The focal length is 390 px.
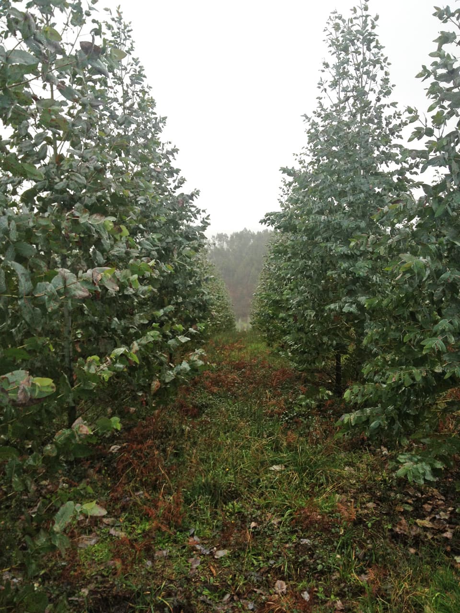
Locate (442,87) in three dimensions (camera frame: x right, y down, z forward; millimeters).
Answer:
(1545, -1586, 2836)

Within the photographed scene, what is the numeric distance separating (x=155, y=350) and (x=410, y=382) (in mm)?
2241

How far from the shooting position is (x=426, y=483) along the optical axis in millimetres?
4055

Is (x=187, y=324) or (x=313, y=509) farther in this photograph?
(x=187, y=324)

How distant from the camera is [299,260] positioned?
619 centimetres

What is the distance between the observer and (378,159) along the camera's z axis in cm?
564

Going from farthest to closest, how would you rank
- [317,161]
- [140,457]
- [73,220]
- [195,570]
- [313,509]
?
[317,161] → [140,457] → [313,509] → [195,570] → [73,220]

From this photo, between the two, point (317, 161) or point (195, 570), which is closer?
point (195, 570)

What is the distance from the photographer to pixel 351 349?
5898 millimetres

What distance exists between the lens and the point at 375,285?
5336 millimetres

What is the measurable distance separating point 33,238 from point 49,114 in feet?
2.31

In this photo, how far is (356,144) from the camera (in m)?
5.89

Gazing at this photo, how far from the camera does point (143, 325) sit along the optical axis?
13.9 ft

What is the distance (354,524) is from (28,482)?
323cm

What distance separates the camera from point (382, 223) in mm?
4562

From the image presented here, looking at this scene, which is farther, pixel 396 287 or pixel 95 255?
pixel 396 287

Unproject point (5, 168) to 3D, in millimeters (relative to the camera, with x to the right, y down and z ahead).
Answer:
(-1234, -762, 2154)

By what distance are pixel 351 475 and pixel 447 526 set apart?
111 cm

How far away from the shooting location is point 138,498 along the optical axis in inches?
170

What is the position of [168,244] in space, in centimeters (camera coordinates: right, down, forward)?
(-95, -95, 603)

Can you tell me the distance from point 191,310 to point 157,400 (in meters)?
3.02

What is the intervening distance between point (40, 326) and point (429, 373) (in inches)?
104

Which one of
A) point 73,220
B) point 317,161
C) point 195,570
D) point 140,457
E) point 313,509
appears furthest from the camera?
point 317,161
